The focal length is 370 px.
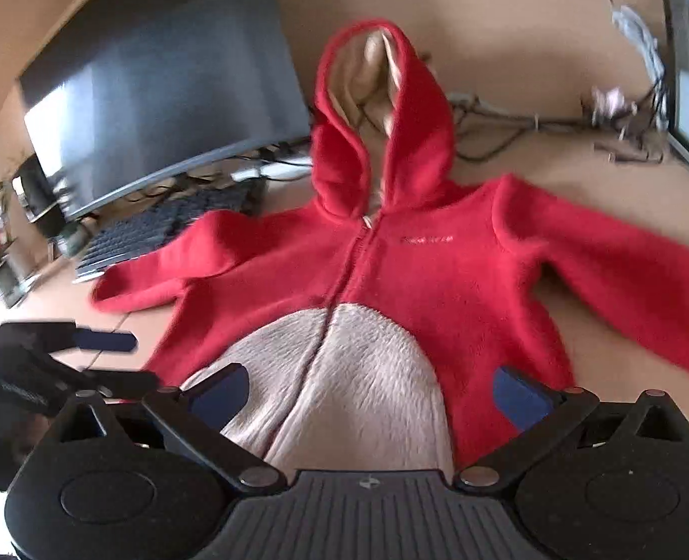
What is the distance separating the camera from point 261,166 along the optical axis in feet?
1.969

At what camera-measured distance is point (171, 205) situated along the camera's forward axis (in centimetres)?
57.3

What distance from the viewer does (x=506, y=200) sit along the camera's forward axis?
0.311 metres

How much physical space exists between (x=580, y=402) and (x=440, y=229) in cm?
27.7

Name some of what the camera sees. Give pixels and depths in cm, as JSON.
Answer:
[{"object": "red fleece hooded jacket", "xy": [445, 281], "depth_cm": 29.4}]

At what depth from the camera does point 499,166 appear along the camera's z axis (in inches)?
16.65

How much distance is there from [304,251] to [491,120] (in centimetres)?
31.2

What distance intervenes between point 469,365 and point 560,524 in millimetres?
198

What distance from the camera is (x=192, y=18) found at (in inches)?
15.31

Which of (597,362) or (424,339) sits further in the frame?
(424,339)

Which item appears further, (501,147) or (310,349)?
(501,147)

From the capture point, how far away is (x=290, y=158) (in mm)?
579

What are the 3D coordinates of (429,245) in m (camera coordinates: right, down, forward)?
(0.075, -0.030, 0.331)

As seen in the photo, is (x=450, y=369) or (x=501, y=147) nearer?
(x=450, y=369)

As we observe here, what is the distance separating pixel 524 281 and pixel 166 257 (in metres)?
0.424

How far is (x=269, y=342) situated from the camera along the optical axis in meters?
0.301

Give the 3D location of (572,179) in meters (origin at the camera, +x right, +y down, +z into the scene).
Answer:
(0.252, -0.113, 0.360)

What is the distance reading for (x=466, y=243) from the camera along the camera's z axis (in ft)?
1.032
